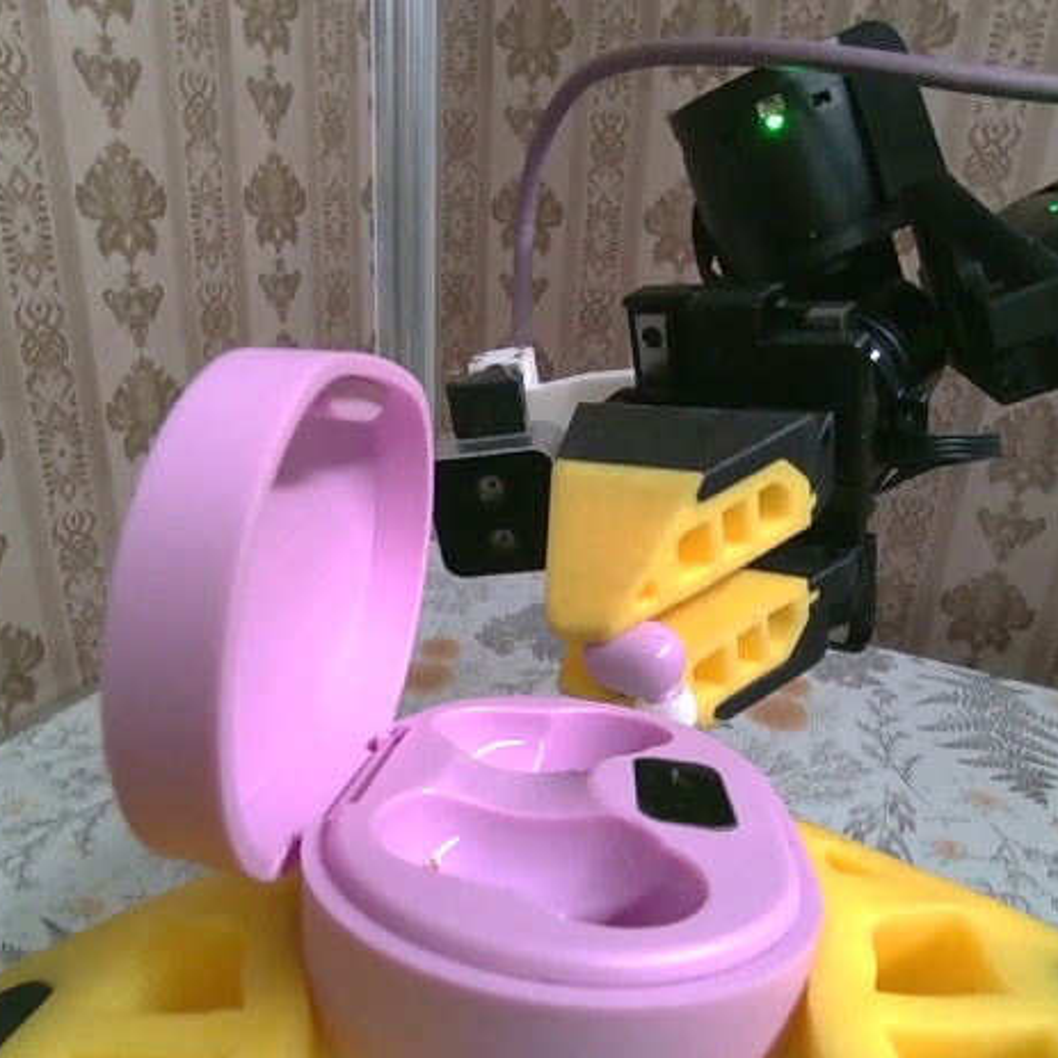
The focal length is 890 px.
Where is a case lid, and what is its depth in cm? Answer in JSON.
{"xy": [332, 524], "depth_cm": 9.1}
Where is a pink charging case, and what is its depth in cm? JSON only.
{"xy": [560, 892], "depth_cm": 6.7}
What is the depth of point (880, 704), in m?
0.605
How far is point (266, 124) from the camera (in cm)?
65.6
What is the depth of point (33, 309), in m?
0.525
